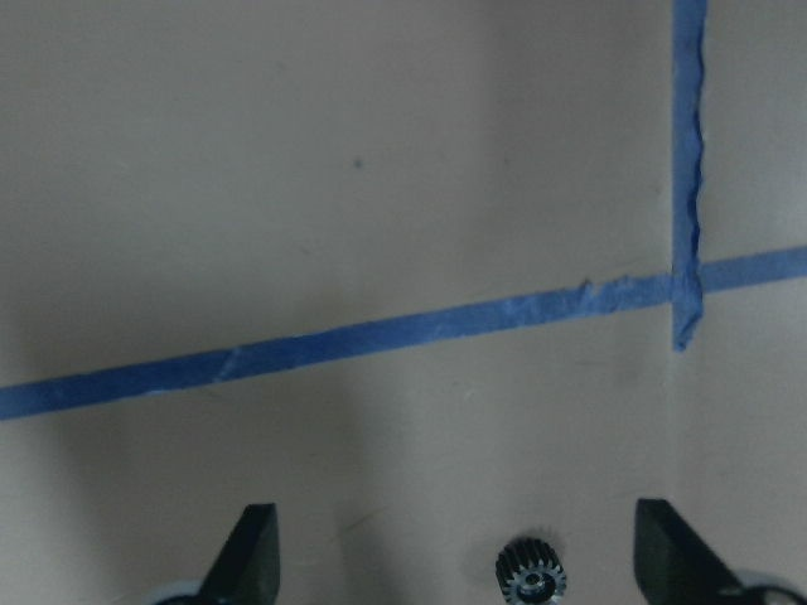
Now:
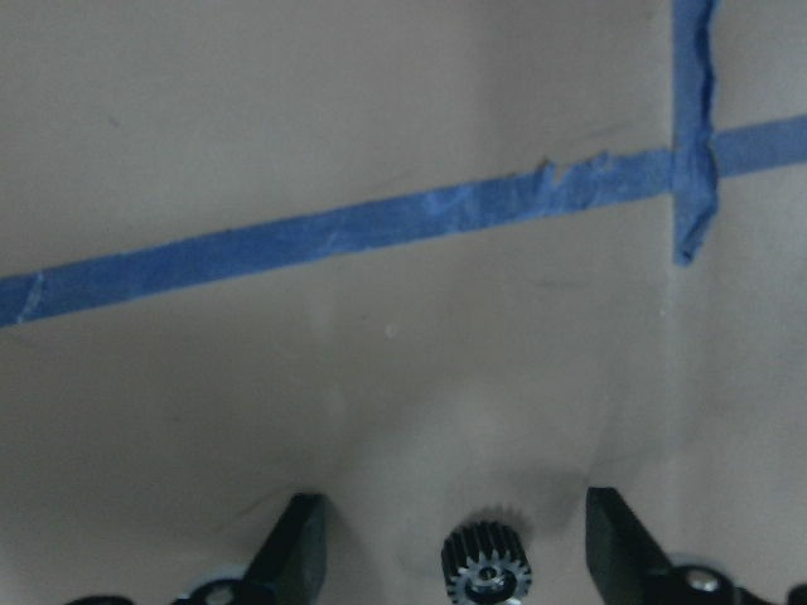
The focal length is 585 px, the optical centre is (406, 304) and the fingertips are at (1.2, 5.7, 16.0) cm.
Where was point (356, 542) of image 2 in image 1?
[431, 556]
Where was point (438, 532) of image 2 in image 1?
[494, 547]
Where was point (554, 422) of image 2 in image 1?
[584, 463]
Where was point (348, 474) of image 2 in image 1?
[430, 500]
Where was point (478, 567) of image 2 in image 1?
[526, 574]
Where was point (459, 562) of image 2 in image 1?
[513, 569]
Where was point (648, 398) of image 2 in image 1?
[653, 447]
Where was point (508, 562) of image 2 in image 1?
[550, 569]
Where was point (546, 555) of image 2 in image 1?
[574, 566]
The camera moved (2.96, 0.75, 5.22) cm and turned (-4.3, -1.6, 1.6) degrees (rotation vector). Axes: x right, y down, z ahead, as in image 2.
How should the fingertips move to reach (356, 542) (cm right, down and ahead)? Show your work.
Same point in image 1: (431, 556)
Lens distortion: small
With the camera's turn undone = (431, 556) rotated by (4.3, 1.6, -1.6) degrees = (453, 505)
Shift in x = 453 - 356 = 97 px
Pixels from centre = 453 - 406 = 47 px
Depth = (focal length * move right - pixels from centre * move ahead) / shift = (585 * 2.96 - 47 * 5.22) / 97 = (1731.6 - 245.34) / 97 = 1486.26 / 97 = 15.3 cm
Right of the camera = (x - centre x) * depth / focal length = (356 - 406) * 15.3 / 585 = -1.3 cm
Down from the camera = (y - centre y) * depth / focal length = (542 - 304) * 15.3 / 585 = 6.2 cm
From the fingertips = (right, down, depth) - fingertips = (-1.3, 6.2, 15.3) - (1.2, 5.7, 16.0) = (-2.5, 0.5, -0.7) cm
Between the fingers? maybe
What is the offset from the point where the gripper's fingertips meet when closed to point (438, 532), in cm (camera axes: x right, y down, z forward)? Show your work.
Same point in image 1: (494, 547)
Lens distortion: small
With the camera's turn undone = (494, 547) rotated by (4.3, 1.6, -1.6) degrees = (514, 495)
Shift in x = 514 - 438 = 76 px
Pixels from centre = 514 - 406 = 108 px
Depth = (focal length * move right - pixels from centre * move ahead) / shift = (585 * 2.96 - 108 * 5.22) / 76 = (1731.6 - 563.76) / 76 = 1167.84 / 76 = 15.4 cm
Right of the camera = (x - centre x) * depth / focal length = (438 - 406) * 15.4 / 585 = 0.8 cm
Down from the camera = (y - centre y) * depth / focal length = (532 - 304) * 15.4 / 585 = 6.0 cm
From the fingertips = (right, down, depth) - fingertips = (0.8, 6.0, 15.4) - (1.2, 5.7, 16.0) = (-0.4, 0.3, -0.6) cm
Between the fingers? yes
